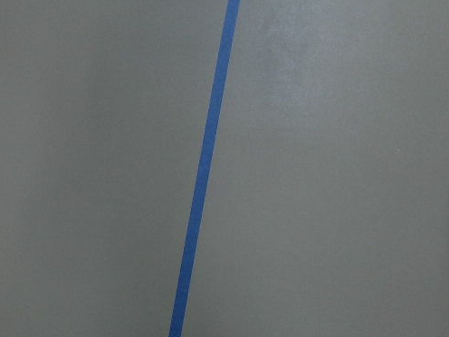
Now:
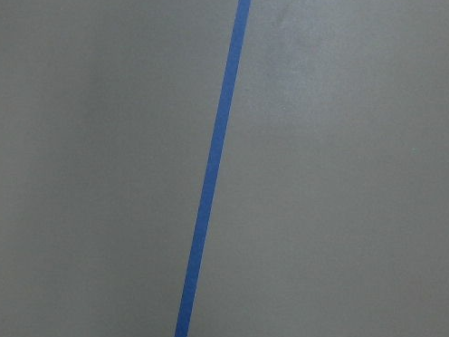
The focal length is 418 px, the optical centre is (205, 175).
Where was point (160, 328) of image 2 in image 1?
[155, 327]
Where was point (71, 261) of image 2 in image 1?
[69, 263]
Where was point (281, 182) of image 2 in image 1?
[270, 184]
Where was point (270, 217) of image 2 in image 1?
[260, 218]
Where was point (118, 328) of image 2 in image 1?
[114, 328]
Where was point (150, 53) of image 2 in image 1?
[142, 62]
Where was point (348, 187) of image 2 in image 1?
[335, 187]
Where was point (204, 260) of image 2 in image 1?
[196, 261]
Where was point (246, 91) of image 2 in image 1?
[235, 97]
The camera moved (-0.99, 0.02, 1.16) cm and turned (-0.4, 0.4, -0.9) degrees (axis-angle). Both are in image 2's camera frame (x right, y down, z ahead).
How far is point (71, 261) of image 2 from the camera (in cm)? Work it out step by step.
Same point in image 1: (69, 263)
Lens distortion: small
Corrected for the turn = (69, 263) rotated by (0.4, -0.4, 0.9) degrees = (65, 258)
Parallax in x = 65 − 71 = -6 px, too small to triangulate
Estimated depth ≈ 33.6 cm
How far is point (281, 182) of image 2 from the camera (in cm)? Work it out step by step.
Same point in image 1: (270, 184)
Lens distortion: small
Corrected for the turn = (270, 184) rotated by (0.4, -0.4, 0.9) degrees = (267, 182)
Parallax in x = 267 − 281 = -14 px
Pixels from centre = 267 − 205 = 62 px
Depth = (focal length × move right − pixels from centre × move ahead) / parallax = (418 × (-0.99) − 62 × 1.16) / (-14) = (-413.82 − 71.92) / (-14) = -485.74 / (-14) = 34.7 cm
